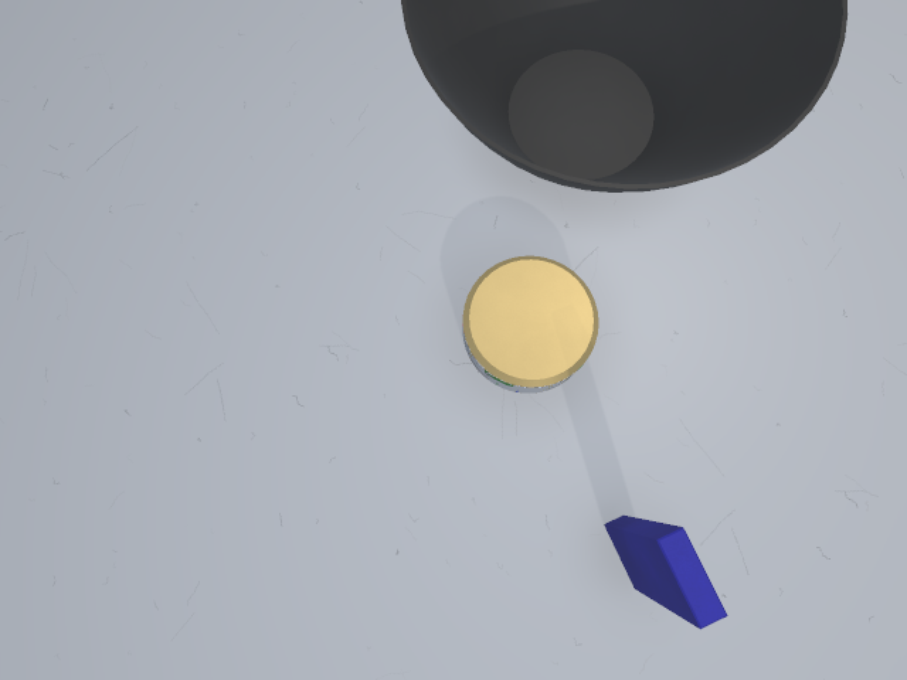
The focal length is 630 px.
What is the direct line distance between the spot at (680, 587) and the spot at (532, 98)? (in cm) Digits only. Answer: 34.1
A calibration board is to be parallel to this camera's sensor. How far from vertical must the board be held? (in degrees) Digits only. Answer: 77
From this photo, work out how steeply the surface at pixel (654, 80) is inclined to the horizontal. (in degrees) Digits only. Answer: 59
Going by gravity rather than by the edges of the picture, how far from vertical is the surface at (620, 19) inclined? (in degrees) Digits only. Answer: 31
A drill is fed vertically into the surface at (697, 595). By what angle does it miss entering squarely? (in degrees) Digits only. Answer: 0
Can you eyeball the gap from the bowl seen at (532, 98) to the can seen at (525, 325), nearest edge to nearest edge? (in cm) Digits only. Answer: 4.6
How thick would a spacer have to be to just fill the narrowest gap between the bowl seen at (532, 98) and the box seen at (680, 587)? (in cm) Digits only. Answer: 16.3
